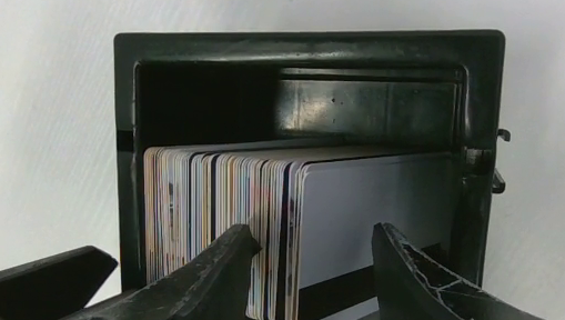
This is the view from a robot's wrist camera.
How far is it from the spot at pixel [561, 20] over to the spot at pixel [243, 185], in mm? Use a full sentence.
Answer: The Euclidean distance from the spot at pixel [561, 20] to the spot at pixel [243, 185] measures 142mm.
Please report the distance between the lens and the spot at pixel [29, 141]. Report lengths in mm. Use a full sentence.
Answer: Along the camera's viewing axis, the spot at pixel [29, 141] is 277mm out.
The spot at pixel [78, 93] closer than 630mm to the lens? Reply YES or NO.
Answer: YES
